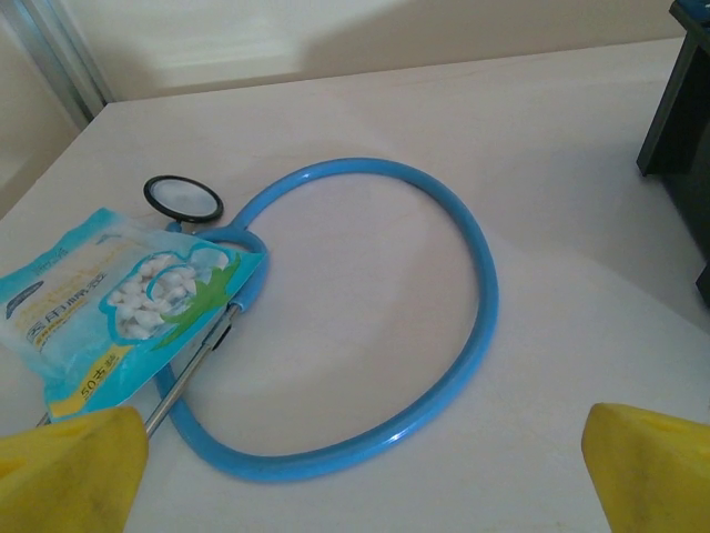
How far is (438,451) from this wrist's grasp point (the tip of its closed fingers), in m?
0.076

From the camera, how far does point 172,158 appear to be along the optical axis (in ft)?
1.081

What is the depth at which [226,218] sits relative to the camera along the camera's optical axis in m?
0.269

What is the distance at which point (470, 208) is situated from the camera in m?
0.244

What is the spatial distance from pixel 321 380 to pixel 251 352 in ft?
0.121

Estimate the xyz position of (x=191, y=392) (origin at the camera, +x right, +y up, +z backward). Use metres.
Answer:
(-0.071, -0.055, -0.187)

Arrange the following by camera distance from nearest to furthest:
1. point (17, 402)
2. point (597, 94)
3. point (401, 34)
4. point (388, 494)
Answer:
point (388, 494) → point (17, 402) → point (597, 94) → point (401, 34)

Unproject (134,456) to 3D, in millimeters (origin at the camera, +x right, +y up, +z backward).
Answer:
(-47, -40, -92)

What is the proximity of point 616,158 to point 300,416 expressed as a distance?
23.1 cm

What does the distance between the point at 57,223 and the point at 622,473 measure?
1.100 feet

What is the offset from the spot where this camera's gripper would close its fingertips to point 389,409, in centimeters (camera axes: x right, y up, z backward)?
(1.2, -2.1, -7.6)

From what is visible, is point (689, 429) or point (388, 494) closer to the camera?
point (689, 429)

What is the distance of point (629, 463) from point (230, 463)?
0.427 ft

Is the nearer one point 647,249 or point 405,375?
point 405,375

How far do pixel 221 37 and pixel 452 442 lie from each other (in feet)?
1.315

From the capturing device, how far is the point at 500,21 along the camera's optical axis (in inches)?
14.96

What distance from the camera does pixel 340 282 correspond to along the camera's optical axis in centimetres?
21.9

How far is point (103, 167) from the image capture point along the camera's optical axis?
33.5cm

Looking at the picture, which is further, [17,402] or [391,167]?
[391,167]

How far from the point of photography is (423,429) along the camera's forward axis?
0.163 metres

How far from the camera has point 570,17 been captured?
37.5cm

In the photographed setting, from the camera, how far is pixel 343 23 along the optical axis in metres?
0.388

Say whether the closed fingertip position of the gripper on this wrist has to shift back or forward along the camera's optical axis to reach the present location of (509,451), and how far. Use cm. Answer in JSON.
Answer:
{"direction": "forward", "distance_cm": 6.0}

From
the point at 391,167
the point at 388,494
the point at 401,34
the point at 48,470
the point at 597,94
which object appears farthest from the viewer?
the point at 401,34

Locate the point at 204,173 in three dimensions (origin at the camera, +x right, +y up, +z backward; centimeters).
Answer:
(-10.7, 6.5, -30.7)

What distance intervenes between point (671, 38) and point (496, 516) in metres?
0.402

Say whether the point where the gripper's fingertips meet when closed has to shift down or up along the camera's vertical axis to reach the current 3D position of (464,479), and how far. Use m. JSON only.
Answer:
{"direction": "down", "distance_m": 0.039}
